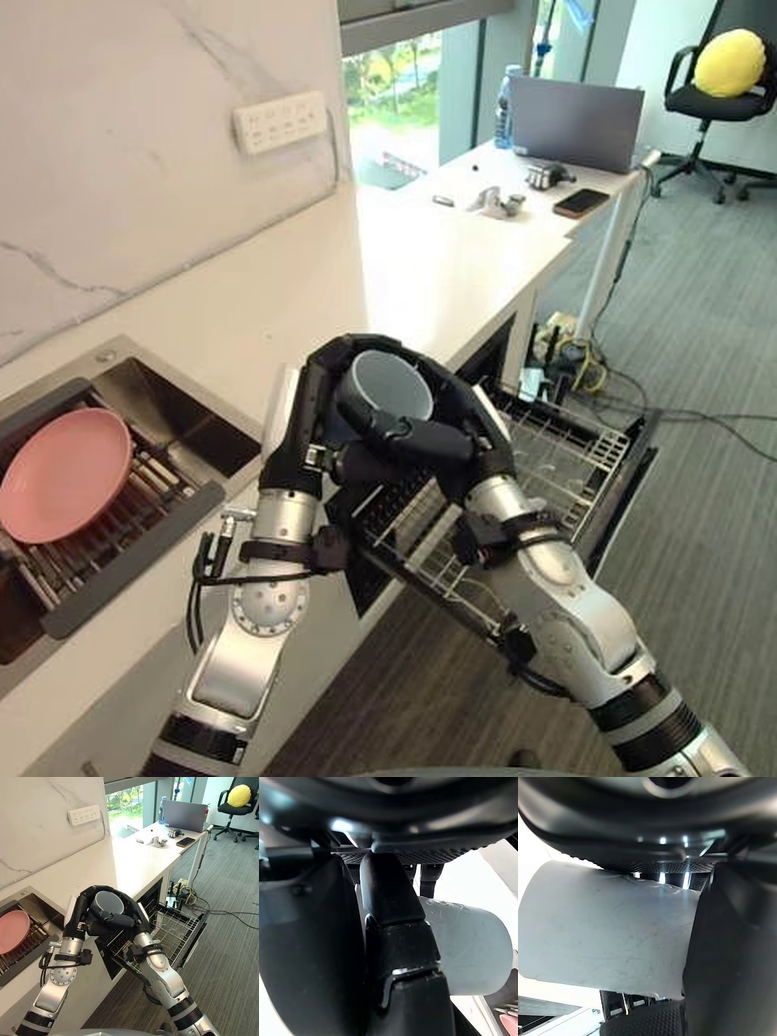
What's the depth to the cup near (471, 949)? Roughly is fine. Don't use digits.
Ninety-two millimetres
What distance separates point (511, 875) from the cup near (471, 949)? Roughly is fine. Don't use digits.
One hundred sixty-eight millimetres
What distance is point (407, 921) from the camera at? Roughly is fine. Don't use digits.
Fifty-nine millimetres
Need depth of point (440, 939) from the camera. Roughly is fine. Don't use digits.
Eighty-seven millimetres
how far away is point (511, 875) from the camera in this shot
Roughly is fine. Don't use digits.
Two hundred four millimetres
